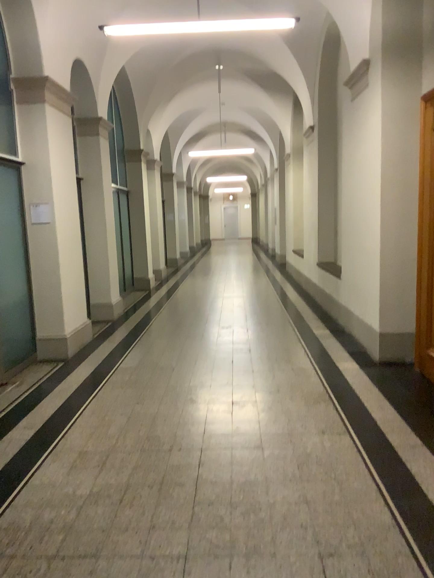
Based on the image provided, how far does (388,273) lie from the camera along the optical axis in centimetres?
478

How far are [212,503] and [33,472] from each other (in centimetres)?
115

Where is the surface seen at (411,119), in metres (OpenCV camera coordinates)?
(1.85, -1.55, 4.55)

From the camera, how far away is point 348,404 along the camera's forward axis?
12.6 ft

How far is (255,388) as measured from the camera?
424 cm

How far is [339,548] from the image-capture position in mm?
2160

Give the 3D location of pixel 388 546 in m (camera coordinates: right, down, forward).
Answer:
(0.78, 1.20, 2.18)

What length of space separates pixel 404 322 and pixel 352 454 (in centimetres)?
217

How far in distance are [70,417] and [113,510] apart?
137 centimetres

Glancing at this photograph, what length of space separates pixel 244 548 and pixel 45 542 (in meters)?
0.95

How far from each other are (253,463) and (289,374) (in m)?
1.68

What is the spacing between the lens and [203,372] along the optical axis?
4.67 metres

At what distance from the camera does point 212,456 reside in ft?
10.0

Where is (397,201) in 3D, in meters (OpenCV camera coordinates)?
(1.78, -0.80, 4.69)

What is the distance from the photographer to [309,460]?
2967 mm

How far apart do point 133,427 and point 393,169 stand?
3.35 metres

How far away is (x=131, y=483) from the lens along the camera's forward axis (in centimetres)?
277

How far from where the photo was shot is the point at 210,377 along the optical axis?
4.54 meters
